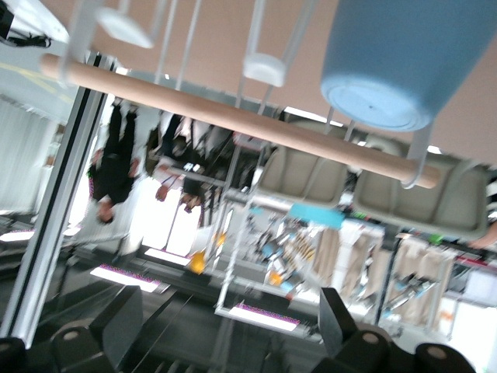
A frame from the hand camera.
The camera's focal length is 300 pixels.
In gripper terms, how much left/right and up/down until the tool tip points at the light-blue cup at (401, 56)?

Right by 6.6 cm; up by 11.6 cm.

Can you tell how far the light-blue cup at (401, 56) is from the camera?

11.0 cm.

